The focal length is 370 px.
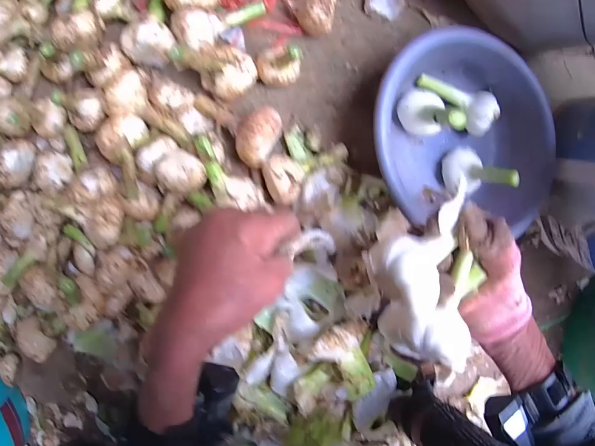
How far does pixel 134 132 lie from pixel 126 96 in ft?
0.127

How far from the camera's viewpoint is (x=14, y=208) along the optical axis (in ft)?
1.052

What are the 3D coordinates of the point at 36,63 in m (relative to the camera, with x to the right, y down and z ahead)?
(-0.293, -0.197, 0.321)

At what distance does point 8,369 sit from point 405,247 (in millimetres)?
507

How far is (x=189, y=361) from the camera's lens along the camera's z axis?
205mm

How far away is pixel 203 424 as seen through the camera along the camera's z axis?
24.3 cm

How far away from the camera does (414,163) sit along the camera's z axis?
1.386ft

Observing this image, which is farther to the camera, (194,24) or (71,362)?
(71,362)

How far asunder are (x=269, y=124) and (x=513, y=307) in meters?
0.270

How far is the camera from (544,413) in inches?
9.62

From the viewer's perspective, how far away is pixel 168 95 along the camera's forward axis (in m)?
0.329

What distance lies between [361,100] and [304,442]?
0.376 metres

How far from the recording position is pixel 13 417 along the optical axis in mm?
360

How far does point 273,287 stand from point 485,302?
176 mm

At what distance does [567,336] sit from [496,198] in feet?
1.106

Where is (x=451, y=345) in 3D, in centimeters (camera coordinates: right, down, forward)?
(20.9, 15.9, 45.2)

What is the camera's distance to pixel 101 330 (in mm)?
370

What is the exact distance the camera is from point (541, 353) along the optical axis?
0.263m

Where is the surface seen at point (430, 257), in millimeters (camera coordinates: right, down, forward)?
(91, 21, 243)
